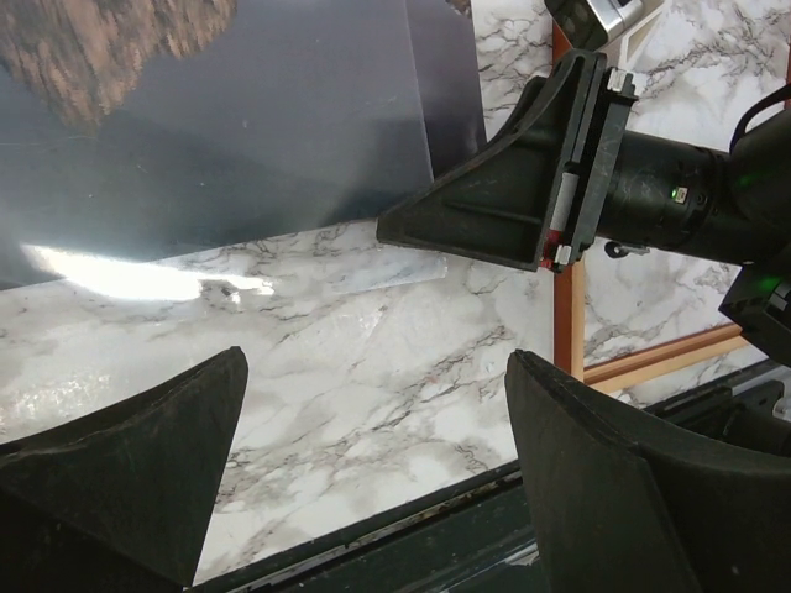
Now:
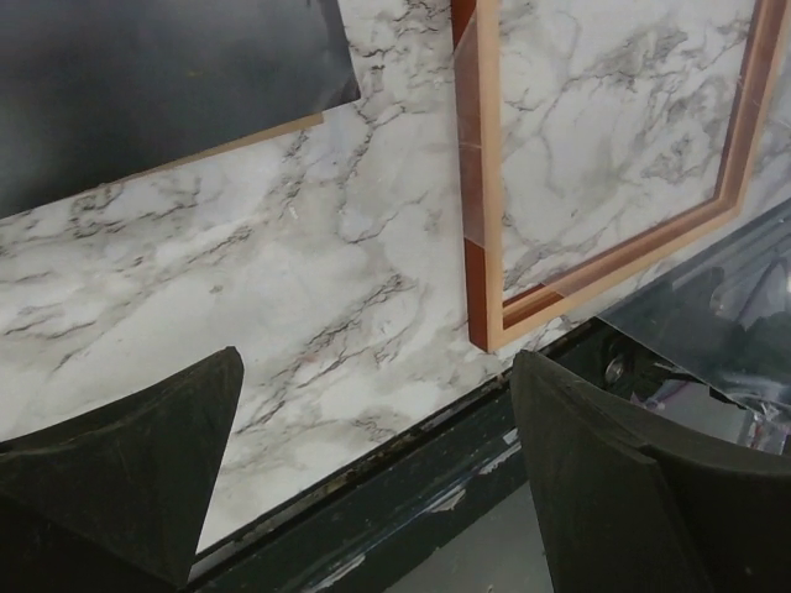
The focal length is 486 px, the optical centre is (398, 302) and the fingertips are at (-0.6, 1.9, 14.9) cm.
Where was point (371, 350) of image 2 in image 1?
[477, 384]
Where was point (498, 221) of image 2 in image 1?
[581, 298]
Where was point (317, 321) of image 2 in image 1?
[442, 349]
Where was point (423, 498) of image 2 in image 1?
[503, 548]
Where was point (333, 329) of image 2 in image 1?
[452, 358]
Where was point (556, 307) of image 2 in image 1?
[622, 378]
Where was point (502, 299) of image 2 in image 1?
[583, 363]
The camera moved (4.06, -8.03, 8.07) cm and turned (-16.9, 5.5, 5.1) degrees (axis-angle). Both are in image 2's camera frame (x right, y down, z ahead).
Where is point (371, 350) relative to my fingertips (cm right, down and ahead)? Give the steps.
Same point in image 1: (477, 384)
Lens distortion: small
Without the rotation = (477, 384) rotated by (16.9, -5.5, -5.1) degrees = (430, 234)
Disparity in y = 234 − 350 = -116 px
Pixels from centre = 234 − 302 = -68 px
Depth = (focal length × move down − pixels from centre × move ahead) ÷ disparity = (486 × (-8.03) − (-68) × 8.07) ÷ (-116) = (-3902.58 − (-548.76)) ÷ (-116) = -3353.82 ÷ (-116) = 28.9 cm
Right of the camera = (x − centre x) × depth ÷ focal length = (371 − 398) × 28.9 ÷ 486 = -1.6 cm
Down from the camera = (y − centre y) × depth ÷ focal length = (350 − 302) × 28.9 ÷ 486 = 2.9 cm
From the fingertips = (right, down, depth) − fingertips = (-1.6, 2.9, 28.9) − (-0.6, 1.9, 14.9) = (-1.0, 1.0, 14.0) cm
Between the fingers? no
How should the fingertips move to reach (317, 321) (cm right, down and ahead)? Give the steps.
Same point in image 1: (442, 349)
Lens distortion: small
Without the rotation = (442, 349) rotated by (16.9, -5.5, -5.1) degrees = (393, 202)
Disparity in y = 202 − 321 = -119 px
Pixels from centre = 202 − 302 = -100 px
Depth = (focal length × move down − pixels from centre × move ahead) ÷ disparity = (486 × (-8.03) − (-100) × 8.07) ÷ (-119) = (-3902.58 − (-807)) ÷ (-119) = -3095.58 ÷ (-119) = 26.0 cm
Right of the camera = (x − centre x) × depth ÷ focal length = (317 − 398) × 26.0 ÷ 486 = -4.3 cm
Down from the camera = (y − centre y) × depth ÷ focal length = (321 − 302) × 26.0 ÷ 486 = 1.0 cm
From the fingertips = (right, down, depth) − fingertips = (-4.3, 1.0, 26.0) − (-0.6, 1.9, 14.9) = (-3.7, -0.9, 11.1) cm
Between the fingers? no
